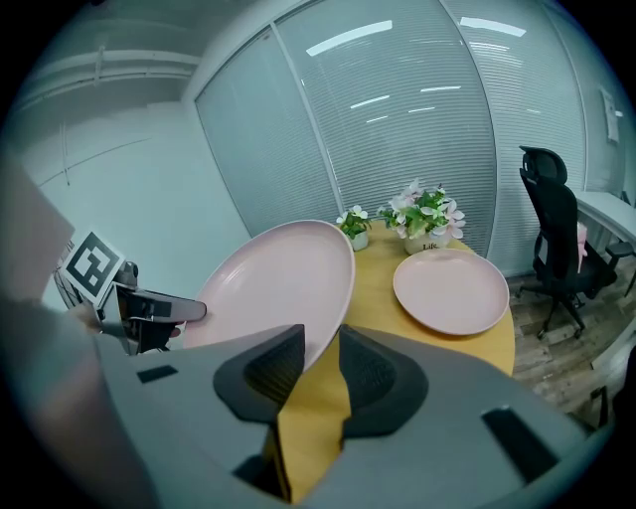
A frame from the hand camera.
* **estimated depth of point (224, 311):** 18.5 centimetres
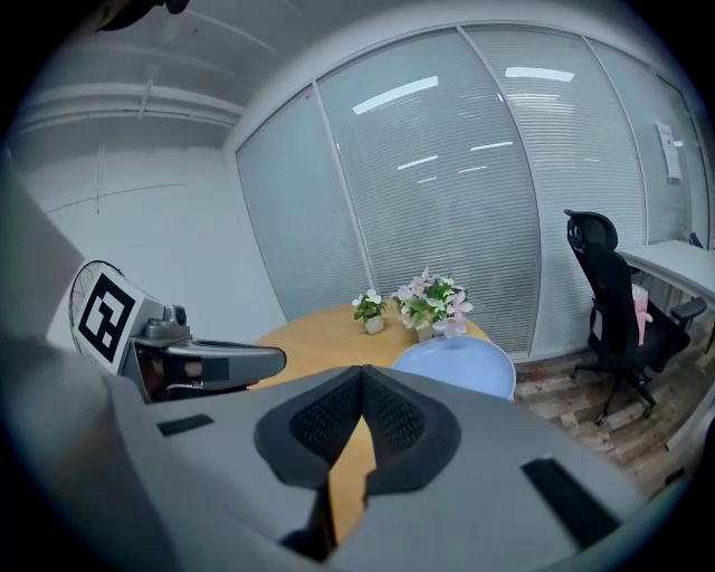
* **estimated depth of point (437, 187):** 81.3 centimetres
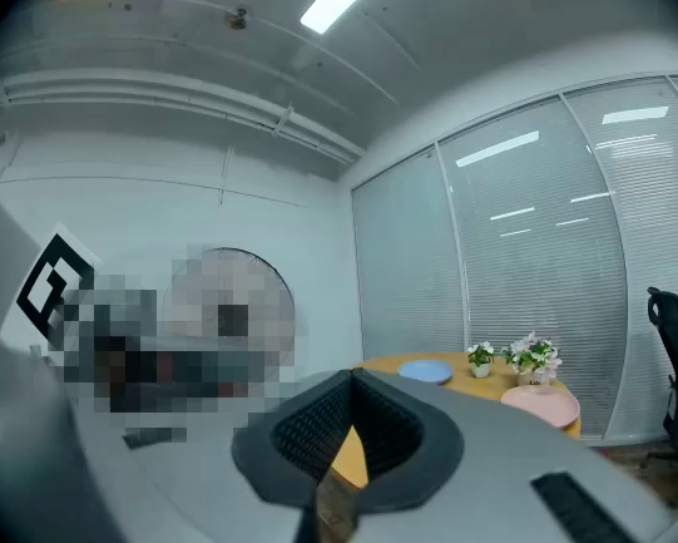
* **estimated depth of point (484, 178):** 106.9 centimetres
